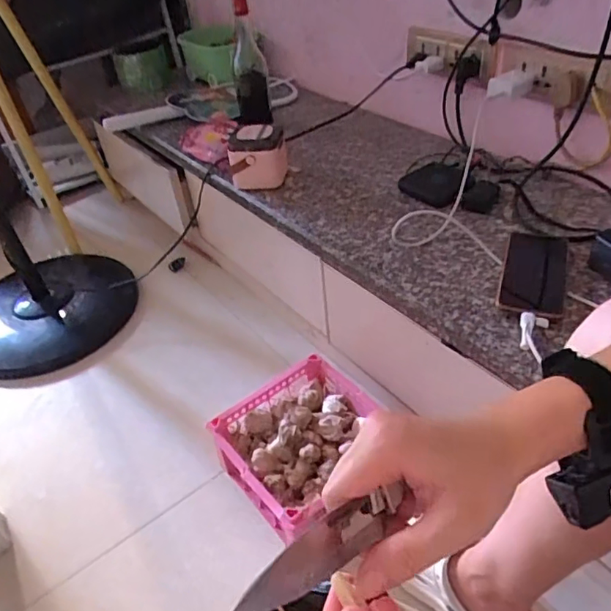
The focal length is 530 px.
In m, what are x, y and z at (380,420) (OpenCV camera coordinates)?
(0.040, 0.061, 0.281)

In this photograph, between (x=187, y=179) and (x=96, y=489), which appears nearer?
(x=96, y=489)

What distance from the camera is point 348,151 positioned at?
3.478 feet

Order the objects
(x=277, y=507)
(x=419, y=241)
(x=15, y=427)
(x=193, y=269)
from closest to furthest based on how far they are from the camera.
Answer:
(x=277, y=507), (x=419, y=241), (x=15, y=427), (x=193, y=269)

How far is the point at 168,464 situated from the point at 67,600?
0.805 feet

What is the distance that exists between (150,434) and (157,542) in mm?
231

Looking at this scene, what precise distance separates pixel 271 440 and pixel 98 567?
0.306m

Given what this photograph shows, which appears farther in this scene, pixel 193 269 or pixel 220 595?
pixel 193 269

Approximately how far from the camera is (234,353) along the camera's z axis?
1110 millimetres

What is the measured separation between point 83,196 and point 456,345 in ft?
4.736

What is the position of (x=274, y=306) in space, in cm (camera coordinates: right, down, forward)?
(-7.0, 0.2, 120.0)

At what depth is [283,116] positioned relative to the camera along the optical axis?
4.270 feet

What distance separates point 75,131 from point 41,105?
74.4cm

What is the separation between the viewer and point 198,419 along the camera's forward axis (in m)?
1.006

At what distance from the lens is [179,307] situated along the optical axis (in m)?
1.215

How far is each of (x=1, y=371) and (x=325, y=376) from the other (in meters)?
0.693

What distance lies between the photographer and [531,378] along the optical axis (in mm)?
579

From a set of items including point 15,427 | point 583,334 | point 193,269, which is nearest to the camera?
point 583,334

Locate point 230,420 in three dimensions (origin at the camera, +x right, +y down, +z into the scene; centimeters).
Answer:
(-11.9, 18.1, 84.3)

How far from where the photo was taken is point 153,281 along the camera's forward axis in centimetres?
131.2

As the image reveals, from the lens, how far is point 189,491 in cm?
86.1

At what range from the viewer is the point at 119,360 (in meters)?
1.129

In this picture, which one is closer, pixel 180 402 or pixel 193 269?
pixel 180 402
